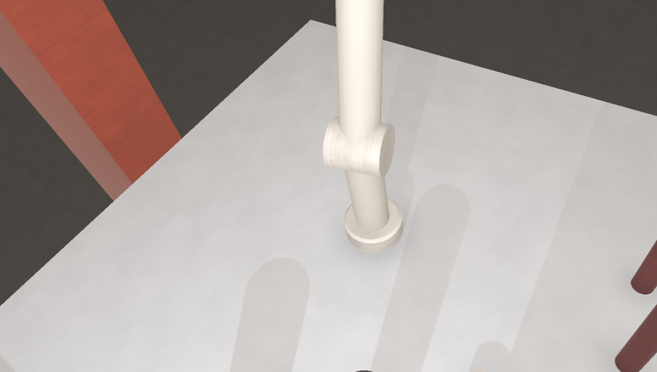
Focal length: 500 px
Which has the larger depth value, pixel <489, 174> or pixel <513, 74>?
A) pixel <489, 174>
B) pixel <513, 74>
B
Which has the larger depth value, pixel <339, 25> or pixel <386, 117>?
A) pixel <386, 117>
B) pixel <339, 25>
A
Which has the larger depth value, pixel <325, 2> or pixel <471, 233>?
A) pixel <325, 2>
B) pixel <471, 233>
A
